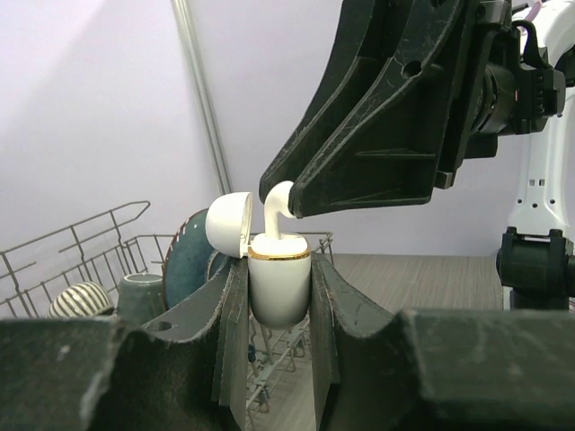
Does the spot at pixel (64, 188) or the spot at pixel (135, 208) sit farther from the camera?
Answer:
The spot at pixel (135, 208).
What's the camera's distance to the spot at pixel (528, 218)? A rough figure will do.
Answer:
44 cm.
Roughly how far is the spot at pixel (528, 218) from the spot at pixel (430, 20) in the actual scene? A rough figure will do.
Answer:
38 cm.
